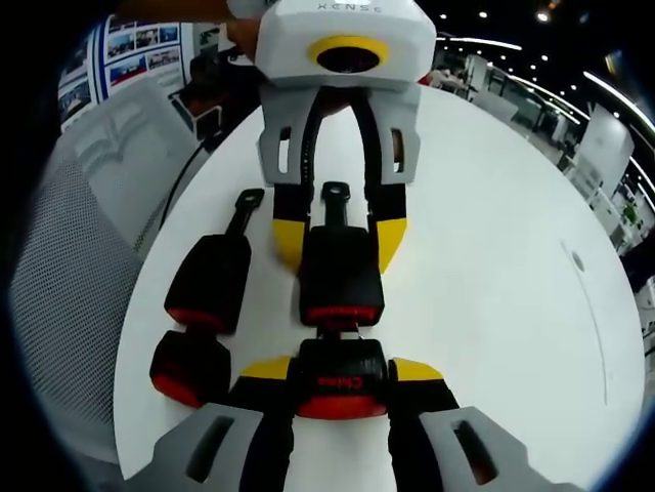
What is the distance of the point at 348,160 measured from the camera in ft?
0.926

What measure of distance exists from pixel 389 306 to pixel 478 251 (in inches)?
4.93

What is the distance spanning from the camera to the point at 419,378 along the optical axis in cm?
7.9

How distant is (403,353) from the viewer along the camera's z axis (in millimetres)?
135

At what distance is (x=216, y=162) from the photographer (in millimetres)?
280

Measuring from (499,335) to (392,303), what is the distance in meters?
0.108

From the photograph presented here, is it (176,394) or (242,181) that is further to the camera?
(242,181)

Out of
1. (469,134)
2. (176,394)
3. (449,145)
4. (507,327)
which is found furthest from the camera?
(469,134)

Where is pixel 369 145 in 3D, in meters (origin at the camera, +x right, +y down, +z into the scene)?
(0.024, -0.070, 0.128)

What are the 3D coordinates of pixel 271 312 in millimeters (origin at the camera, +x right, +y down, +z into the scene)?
(-46, 44, 151)

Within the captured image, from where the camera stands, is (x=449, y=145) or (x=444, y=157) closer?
(x=444, y=157)

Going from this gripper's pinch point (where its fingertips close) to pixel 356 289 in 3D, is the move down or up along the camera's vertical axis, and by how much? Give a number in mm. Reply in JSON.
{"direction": "up", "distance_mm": 39}

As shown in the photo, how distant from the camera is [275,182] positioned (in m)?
0.127

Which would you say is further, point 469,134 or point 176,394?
point 469,134

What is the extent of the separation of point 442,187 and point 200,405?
0.338 metres

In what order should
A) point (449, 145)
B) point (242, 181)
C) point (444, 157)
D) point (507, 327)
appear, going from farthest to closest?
point (449, 145), point (444, 157), point (242, 181), point (507, 327)

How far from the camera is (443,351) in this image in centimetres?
13.5

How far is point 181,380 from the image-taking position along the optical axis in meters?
0.087

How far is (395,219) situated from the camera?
0.472 ft

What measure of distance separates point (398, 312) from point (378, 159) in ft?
0.359

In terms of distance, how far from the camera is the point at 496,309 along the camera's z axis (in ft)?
0.506

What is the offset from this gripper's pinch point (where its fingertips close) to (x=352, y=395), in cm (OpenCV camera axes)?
(0.5, 0.9, -3.4)

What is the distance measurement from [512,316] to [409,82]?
0.210m

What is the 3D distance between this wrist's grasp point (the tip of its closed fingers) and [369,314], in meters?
0.030

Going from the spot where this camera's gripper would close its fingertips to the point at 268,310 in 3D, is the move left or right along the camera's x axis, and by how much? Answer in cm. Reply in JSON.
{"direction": "left", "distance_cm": 5.2}

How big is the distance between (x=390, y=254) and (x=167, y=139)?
0.335 metres

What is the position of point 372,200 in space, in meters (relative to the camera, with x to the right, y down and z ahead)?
(0.026, -0.035, 0.141)
